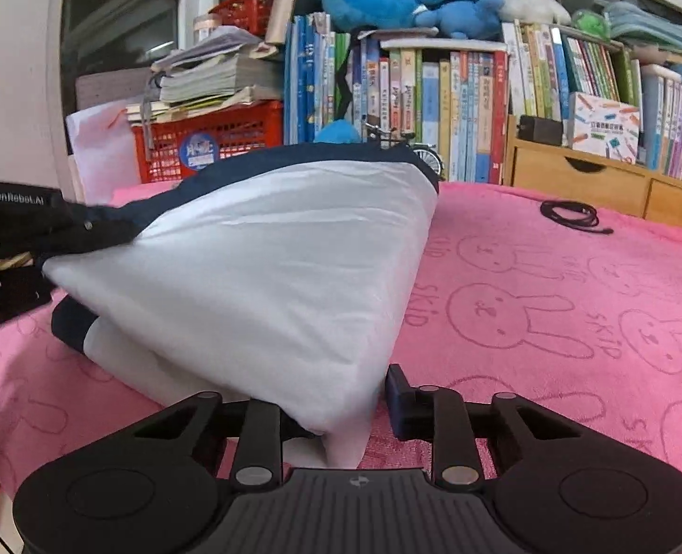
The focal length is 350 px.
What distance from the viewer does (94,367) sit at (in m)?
0.176

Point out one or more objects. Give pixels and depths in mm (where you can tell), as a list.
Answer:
- black cable (572, 214)
- red crate (220, 139): 579 mm
- pink rabbit-print blanket (539, 342): 190 mm
- long bookshelf (445, 97): 495 mm

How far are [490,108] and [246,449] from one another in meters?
0.559

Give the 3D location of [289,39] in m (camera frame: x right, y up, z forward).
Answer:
(-0.088, 0.382, 0.470)

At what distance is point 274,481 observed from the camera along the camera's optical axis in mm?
55

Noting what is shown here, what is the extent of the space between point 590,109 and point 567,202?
154 mm

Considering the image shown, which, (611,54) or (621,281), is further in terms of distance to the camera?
(611,54)

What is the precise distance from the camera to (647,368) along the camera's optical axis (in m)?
0.154

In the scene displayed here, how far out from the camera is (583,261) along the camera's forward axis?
28.5 centimetres

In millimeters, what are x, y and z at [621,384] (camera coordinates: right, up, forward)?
(161, -61, 149)

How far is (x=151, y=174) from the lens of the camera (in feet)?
2.159

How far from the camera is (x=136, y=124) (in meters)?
0.600

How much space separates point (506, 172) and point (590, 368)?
0.393m

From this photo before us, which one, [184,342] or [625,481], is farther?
[184,342]

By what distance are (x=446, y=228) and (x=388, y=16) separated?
376 millimetres

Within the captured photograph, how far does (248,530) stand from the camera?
0.137ft

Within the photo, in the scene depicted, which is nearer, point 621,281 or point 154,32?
point 621,281

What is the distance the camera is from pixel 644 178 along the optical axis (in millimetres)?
375
